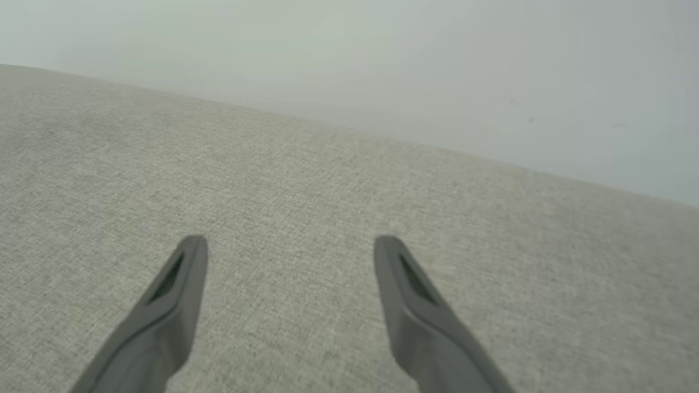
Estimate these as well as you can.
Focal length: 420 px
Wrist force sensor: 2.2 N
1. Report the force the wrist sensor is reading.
The wrist force sensor reads 2.2 N.
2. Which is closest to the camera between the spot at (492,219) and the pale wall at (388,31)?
The spot at (492,219) is nearer.
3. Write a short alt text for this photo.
Two open gripper fingers in front of an empty, speckled grey surface with a pale background.
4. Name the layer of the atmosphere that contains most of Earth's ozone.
Most of Earth's ozone is in the stratosphere.
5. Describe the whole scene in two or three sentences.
A speckled grey, fabric-like surface fills most of the view, with a plain pale area beyond its slanting far edge. Two dark grey gripper fingers reach in from the bottom, spread apart. No separate objects are resting on the surface.
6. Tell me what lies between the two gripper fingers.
Only the speckled grey surface
